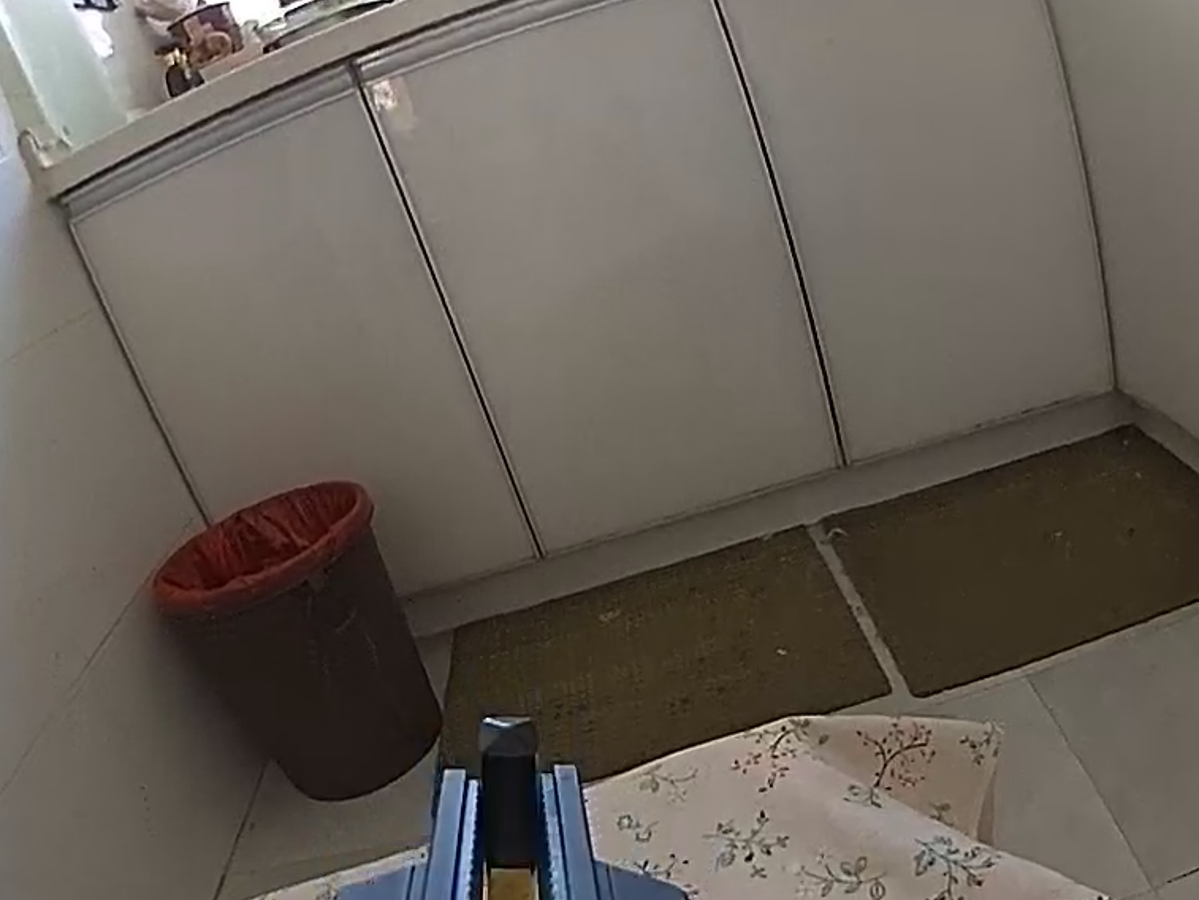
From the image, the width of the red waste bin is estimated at 8.8 in.
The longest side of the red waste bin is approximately 14.3 in.
